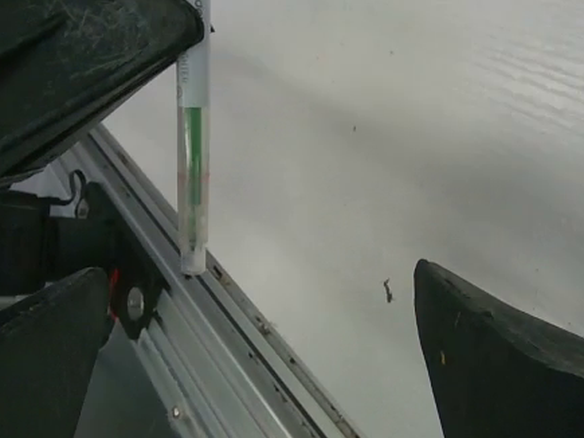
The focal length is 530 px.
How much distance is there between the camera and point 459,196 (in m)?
0.25

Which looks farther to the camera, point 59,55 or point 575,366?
point 59,55

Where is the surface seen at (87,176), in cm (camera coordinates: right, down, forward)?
(-23.3, -4.8, 59.7)

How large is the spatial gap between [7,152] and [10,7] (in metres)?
0.04

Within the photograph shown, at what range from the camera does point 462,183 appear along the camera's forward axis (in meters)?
0.25

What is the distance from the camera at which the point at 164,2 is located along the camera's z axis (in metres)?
0.14

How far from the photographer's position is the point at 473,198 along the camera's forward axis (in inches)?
9.48

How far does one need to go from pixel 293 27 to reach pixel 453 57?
5.15 inches

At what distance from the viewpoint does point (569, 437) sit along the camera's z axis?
0.07 metres

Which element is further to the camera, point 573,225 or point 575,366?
point 573,225

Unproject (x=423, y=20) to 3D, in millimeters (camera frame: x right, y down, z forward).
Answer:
(67, -101, 270)

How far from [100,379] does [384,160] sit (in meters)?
0.40

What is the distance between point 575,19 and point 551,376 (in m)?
0.19

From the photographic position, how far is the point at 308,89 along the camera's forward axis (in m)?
0.33

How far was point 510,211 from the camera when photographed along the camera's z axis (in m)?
0.23

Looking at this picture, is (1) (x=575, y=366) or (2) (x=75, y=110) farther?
(2) (x=75, y=110)

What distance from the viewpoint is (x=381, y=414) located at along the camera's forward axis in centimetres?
26.9

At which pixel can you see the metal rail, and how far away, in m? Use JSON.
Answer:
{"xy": [250, 380], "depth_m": 0.351}
